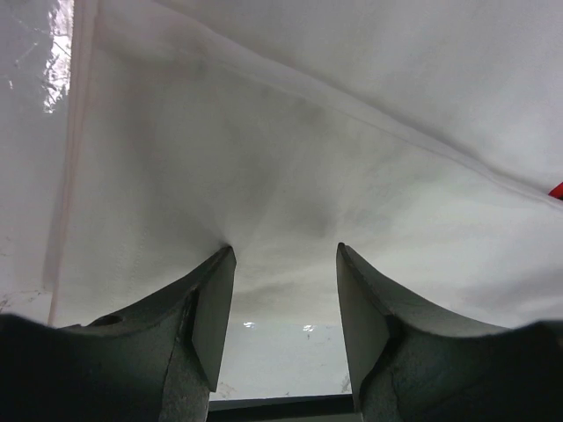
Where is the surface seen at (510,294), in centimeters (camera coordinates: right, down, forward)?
(16.7, 6.2, 25.4)

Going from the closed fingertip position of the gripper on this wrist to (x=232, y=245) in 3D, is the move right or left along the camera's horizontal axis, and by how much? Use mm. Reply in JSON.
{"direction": "left", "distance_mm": 22}

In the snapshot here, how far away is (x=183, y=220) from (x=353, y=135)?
7.4cm

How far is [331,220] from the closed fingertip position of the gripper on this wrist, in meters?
0.028

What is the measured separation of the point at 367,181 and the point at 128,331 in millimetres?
113

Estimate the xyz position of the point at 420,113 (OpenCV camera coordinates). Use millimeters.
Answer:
(52, -38, 133)

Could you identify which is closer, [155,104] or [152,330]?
[152,330]

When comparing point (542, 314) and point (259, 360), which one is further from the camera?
point (542, 314)

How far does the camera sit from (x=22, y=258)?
12.9 centimetres

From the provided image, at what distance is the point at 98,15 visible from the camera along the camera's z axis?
0.089 meters

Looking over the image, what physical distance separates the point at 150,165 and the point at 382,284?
85mm

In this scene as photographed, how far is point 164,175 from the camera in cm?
12.2

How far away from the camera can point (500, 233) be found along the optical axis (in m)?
0.199

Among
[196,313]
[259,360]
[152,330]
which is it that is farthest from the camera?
[259,360]

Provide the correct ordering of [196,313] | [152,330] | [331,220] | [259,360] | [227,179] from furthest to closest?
[259,360] → [331,220] → [227,179] → [196,313] → [152,330]

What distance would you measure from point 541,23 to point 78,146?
165 millimetres

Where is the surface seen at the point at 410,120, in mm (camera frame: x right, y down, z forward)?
(48, -36, 134)

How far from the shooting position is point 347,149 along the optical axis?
13.5cm

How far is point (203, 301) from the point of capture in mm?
97

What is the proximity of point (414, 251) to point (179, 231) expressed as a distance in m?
0.125

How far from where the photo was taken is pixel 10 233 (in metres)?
0.121

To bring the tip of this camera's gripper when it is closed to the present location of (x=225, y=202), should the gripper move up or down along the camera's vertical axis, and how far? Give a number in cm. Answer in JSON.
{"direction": "up", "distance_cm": 2.2}

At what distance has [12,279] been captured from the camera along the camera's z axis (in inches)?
5.24

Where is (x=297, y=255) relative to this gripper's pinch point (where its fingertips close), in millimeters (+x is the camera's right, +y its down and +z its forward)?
(7, 2, 17)

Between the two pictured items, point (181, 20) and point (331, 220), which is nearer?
point (181, 20)

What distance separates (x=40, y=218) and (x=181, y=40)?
80mm

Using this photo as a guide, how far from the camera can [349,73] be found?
116 mm
